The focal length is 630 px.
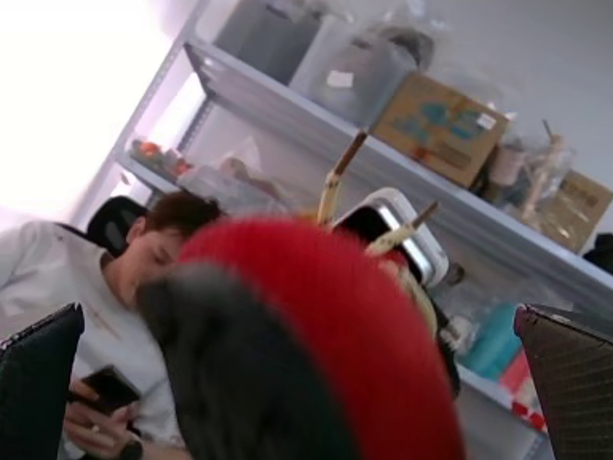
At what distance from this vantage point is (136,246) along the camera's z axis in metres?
0.982

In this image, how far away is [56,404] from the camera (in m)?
0.086

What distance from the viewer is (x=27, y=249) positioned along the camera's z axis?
1006 millimetres

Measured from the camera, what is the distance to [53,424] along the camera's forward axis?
0.085 meters

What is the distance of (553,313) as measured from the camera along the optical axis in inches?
3.79

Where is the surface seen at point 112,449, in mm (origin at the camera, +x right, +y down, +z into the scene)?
(-271, 308, 842)

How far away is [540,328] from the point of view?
9.9cm

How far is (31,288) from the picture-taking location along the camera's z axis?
0.995 meters

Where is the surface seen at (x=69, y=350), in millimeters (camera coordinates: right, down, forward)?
(-36, 18, 92)

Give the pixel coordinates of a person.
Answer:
(104,353)

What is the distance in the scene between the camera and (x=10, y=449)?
0.068 meters
